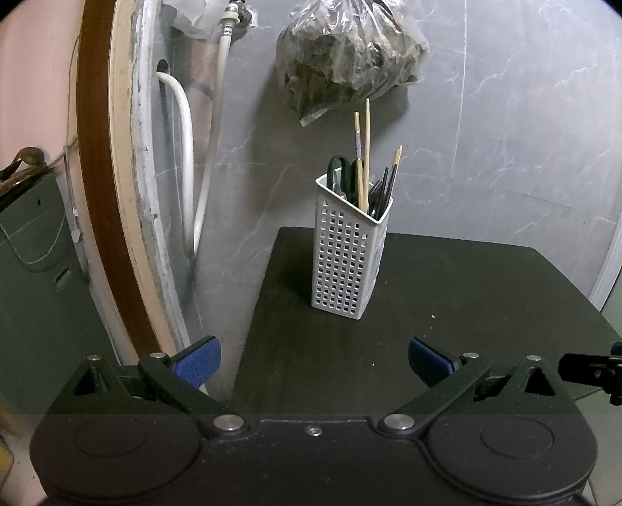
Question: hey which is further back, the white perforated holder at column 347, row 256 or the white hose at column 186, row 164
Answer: The white hose lies farther out.

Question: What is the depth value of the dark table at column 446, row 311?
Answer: The depth is 16.1 in.

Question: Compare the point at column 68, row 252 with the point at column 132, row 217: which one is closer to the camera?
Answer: The point at column 132, row 217 is nearer the lens.

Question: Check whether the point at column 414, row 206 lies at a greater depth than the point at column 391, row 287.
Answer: Yes

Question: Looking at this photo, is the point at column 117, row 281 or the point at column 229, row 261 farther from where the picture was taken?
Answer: The point at column 229, row 261 is the farther one.

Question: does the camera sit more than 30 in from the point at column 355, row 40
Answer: No

